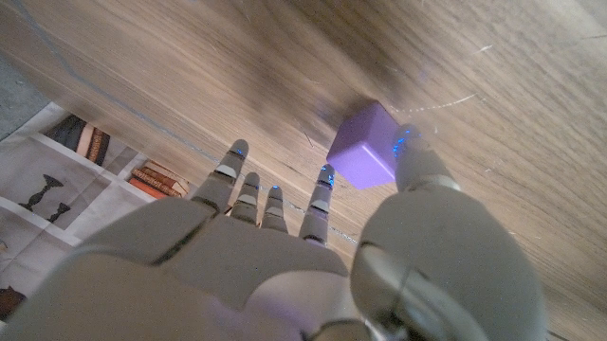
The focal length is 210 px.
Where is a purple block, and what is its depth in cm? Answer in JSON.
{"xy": [366, 147], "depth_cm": 13.5}
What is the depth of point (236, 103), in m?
0.228
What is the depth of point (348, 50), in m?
0.137
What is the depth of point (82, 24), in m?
0.234
